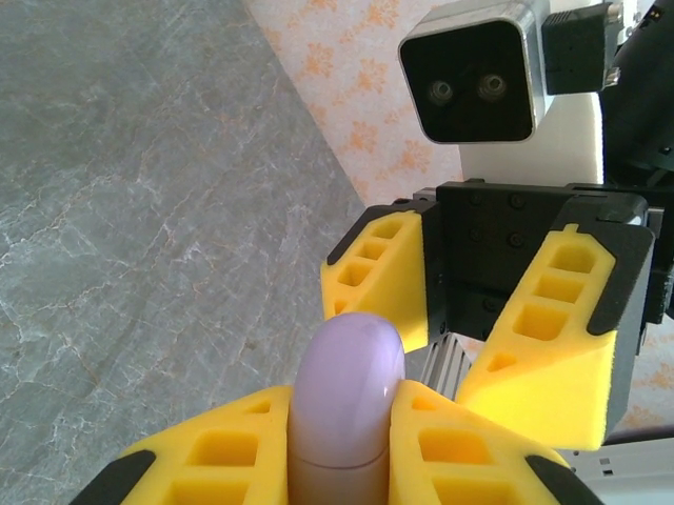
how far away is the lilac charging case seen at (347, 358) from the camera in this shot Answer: 7.9 cm
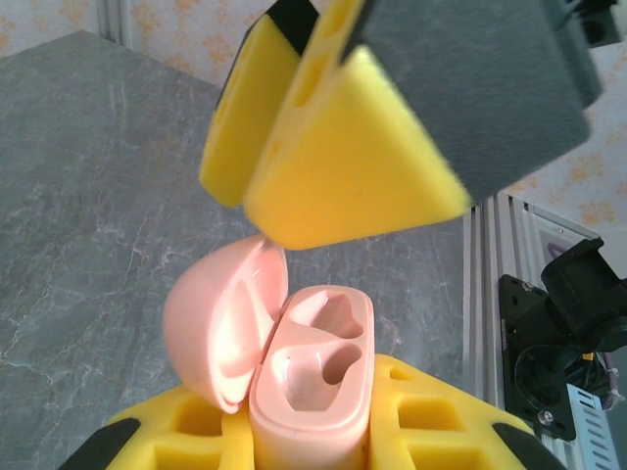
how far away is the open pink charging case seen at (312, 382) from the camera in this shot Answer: 7.2 cm
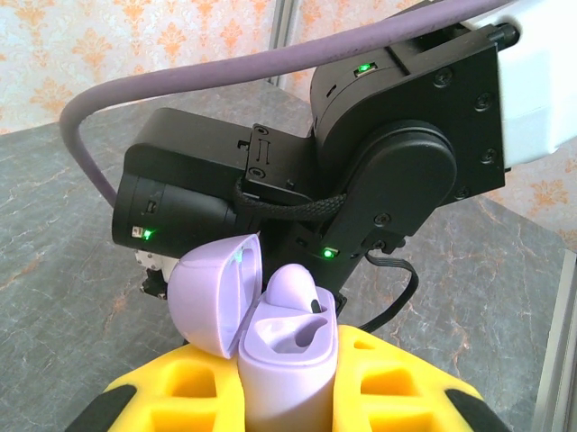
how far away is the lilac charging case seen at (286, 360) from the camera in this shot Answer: 6.5 cm
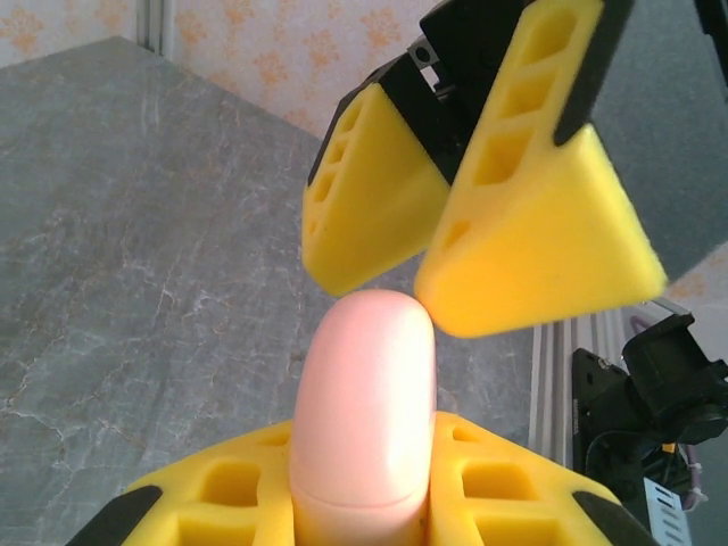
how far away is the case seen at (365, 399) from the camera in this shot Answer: 6.0 cm
